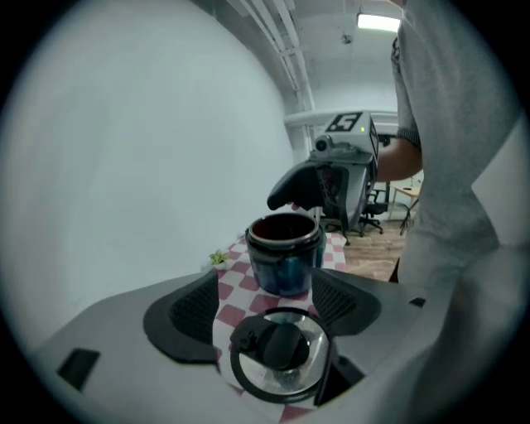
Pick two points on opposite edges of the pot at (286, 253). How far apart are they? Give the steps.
Physical size ~ 28.0 cm
Edges: (280, 213), (295, 295)
Apparent size = sqrt((295 - 280)**2 + (295 - 213)**2) = 83 px
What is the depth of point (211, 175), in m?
0.586
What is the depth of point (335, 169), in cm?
14.2
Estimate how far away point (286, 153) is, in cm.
181.3
